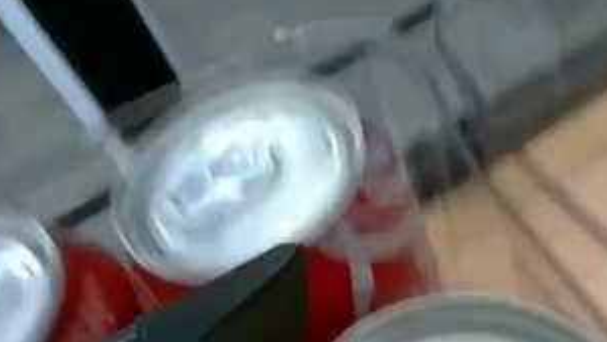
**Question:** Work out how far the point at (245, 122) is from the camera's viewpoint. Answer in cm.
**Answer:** 15 cm

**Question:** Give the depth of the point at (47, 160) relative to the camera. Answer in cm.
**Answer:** 204 cm

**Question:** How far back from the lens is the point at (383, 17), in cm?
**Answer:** 192 cm

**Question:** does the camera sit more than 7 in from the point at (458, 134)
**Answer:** Yes

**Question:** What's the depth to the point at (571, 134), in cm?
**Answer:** 28 cm

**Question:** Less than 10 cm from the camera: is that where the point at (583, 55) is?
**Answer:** No

